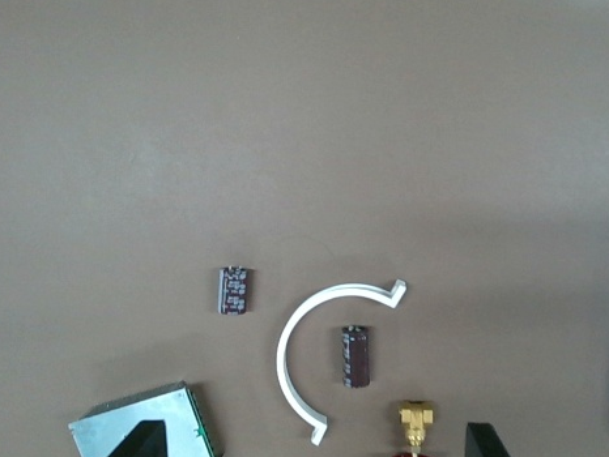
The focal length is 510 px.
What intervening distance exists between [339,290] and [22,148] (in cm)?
36.3

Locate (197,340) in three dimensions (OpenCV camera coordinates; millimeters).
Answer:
(-116, 123, 560)

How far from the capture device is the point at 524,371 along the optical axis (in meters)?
0.537

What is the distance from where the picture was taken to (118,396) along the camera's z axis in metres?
0.570

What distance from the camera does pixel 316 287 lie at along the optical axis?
548 millimetres

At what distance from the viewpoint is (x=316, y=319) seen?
0.550 meters

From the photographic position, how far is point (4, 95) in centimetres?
55.7

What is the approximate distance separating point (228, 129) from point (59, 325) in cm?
28.2

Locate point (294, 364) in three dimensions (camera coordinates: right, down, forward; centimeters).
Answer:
(-1.0, 15.1, 55.5)

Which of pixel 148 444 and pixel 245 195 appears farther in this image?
pixel 245 195

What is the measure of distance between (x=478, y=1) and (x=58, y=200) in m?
0.487

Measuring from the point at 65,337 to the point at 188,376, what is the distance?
0.459 feet

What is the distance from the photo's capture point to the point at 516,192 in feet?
1.730

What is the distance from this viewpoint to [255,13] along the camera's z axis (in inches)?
21.11

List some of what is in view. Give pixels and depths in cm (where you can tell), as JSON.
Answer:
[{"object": "grey metal plate", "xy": [123, 430]}, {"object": "dark cylindrical electrolytic capacitor", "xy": [357, 353], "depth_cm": 52.2}, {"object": "white curved strip", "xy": [281, 359], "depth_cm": 53.2}]

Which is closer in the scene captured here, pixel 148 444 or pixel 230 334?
pixel 148 444

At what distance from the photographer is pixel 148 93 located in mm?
548
